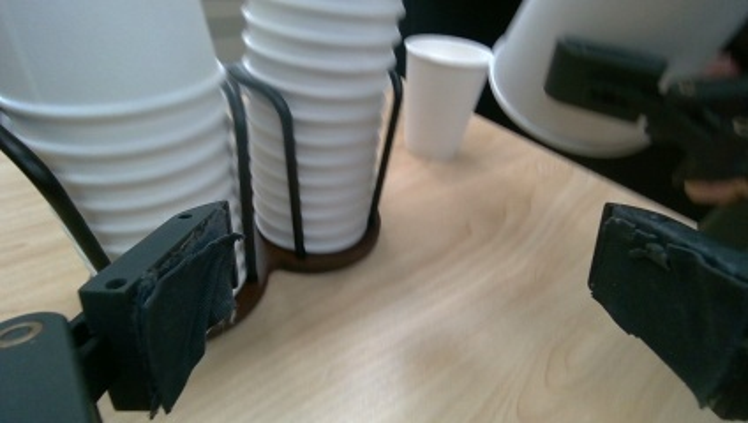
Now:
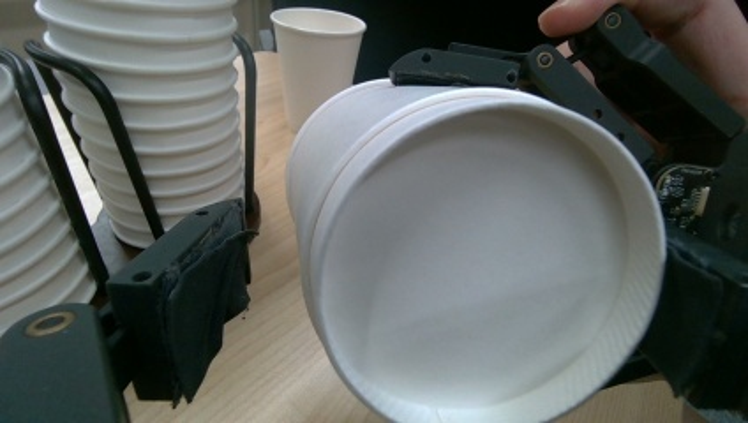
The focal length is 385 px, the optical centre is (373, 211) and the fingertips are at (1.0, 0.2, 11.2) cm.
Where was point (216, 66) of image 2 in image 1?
[372, 94]
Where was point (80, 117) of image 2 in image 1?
[258, 129]
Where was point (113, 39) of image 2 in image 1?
[299, 68]
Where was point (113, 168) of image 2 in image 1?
[276, 175]
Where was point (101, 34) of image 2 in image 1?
[291, 64]
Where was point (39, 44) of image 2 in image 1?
[241, 69]
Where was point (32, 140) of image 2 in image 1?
[231, 147]
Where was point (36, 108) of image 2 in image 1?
[240, 122]
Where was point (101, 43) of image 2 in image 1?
[289, 71]
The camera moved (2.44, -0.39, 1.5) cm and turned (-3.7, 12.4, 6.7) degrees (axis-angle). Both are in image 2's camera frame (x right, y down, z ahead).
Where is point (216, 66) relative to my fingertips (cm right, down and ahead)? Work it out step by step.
Same point in image 1: (372, 94)
Lens distortion: small
With the camera's turn undone = (372, 94) rotated by (3.7, -12.4, -6.7) degrees = (270, 68)
Shift in x = 270 - 216 = 54 px
Pixels from centre = 270 - 373 = -103 px
Depth = (focal length × move right - pixels from centre × move ahead) / shift = (385 × 2.44 - (-103) × 1.5) / 54 = (939.4 - (-154.5)) / 54 = 1093.9 / 54 = 20.3 cm
Right of the camera ≈ -8.4 cm
Down from the camera ≈ -7.7 cm
Offset = (right, down, depth) - fingertips = (-8.4, -7.7, 20.3) - (1.0, 0.2, 11.2) = (-9.4, -7.9, 9.1) cm
Between the fingers? no
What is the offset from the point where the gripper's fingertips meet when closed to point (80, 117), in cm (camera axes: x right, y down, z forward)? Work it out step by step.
Same point in image 1: (258, 129)
Lens distortion: small
With the camera's turn undone = (258, 129) rotated by (3.7, -12.4, -6.7) degrees = (145, 114)
Shift in x = 145 - 80 = 65 px
Pixels from centre = 145 - 373 = -228 px
Depth = (focal length × move right - pixels from centre × move ahead) / shift = (385 × 2.44 - (-228) × 1.5) / 65 = (939.4 - (-342)) / 65 = 1281.4 / 65 = 19.7 cm
Right of the camera ≈ -15.2 cm
Down from the camera ≈ -4.9 cm
Offset = (right, down, depth) - fingertips = (-15.2, -4.9, 19.7) - (1.0, 0.2, 11.2) = (-16.2, -5.1, 8.5) cm
Between the fingers? no
